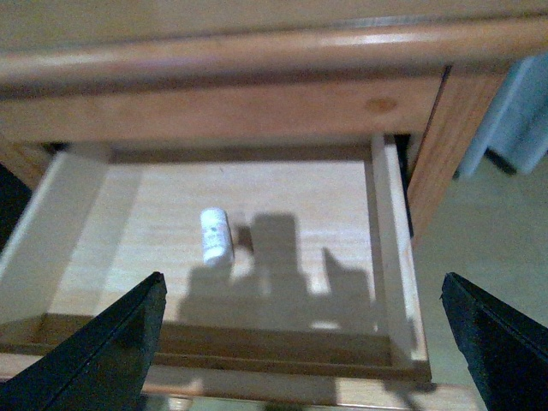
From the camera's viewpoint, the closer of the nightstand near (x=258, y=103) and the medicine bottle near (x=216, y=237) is the nightstand.
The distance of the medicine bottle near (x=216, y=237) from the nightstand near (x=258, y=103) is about 5.4 inches.
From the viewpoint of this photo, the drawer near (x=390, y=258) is 11.2 inches away.
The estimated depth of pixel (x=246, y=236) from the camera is 14.4 inches.
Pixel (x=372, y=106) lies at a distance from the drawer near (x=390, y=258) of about 4.9 inches.
